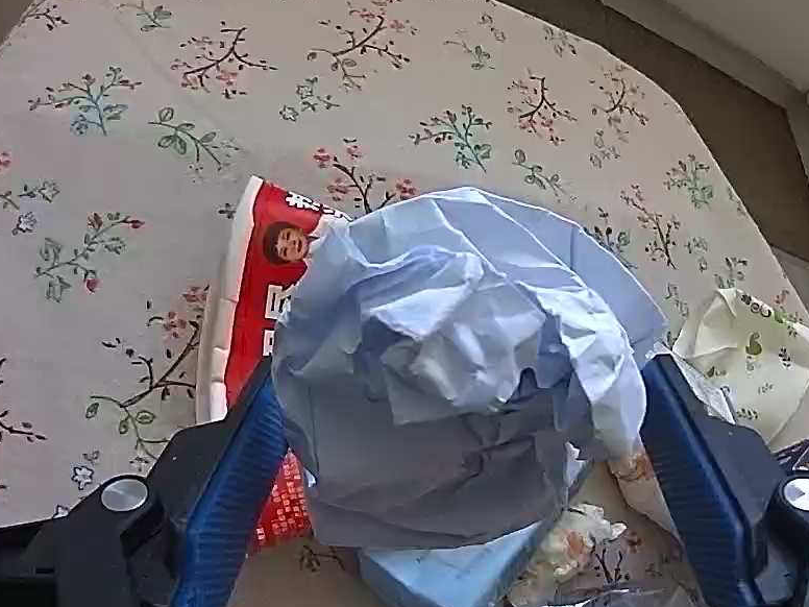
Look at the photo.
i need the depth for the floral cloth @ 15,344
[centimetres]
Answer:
I'd estimate 20.7 centimetres.
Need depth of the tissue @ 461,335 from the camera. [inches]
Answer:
Roughly 3.3 inches from the viewpoint.
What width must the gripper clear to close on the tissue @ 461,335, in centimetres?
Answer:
Maybe 6.1 centimetres.
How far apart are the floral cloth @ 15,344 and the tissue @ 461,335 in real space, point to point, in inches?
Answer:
It's about 8.7 inches.
